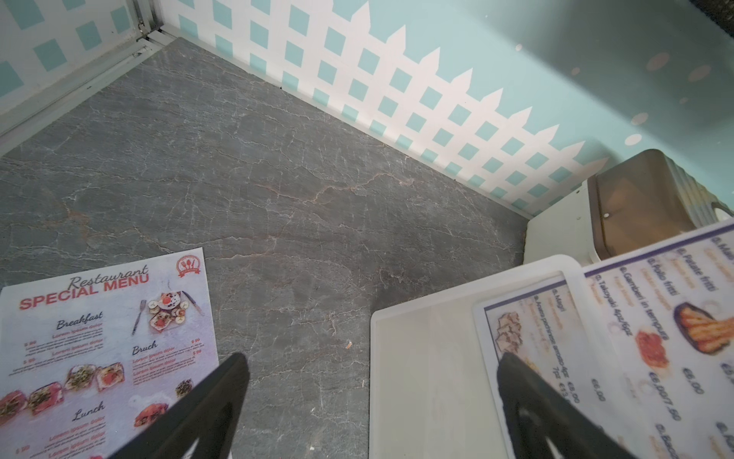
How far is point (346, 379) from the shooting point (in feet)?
0.911

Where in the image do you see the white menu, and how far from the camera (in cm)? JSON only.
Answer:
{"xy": [656, 310], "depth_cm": 14.2}

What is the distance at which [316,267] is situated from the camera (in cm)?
32.2

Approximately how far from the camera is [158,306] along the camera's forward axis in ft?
0.799

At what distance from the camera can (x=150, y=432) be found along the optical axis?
2.38 inches

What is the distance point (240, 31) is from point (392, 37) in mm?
257

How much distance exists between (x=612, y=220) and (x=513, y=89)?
0.758 ft

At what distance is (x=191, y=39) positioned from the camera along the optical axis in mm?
437

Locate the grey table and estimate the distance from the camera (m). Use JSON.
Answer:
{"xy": [277, 178], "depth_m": 0.360}

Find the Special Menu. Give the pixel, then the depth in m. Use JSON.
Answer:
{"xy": [99, 338], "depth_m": 0.218}

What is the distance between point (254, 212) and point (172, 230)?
8.5cm

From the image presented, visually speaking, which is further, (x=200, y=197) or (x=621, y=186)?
(x=621, y=186)

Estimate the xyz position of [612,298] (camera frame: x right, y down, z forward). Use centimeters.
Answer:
(14.7, 4.3, 15.6)

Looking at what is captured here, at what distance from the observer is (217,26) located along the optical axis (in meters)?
0.430

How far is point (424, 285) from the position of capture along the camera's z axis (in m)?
0.373

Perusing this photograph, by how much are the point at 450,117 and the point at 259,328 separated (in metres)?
0.436

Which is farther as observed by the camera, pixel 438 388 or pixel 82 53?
pixel 82 53

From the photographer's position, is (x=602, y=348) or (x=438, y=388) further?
(x=438, y=388)

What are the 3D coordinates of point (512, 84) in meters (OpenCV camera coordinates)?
(0.227, -0.207, 0.410)

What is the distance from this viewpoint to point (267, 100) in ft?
1.368

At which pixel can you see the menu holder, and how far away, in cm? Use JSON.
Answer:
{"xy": [421, 378], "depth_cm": 23.4}
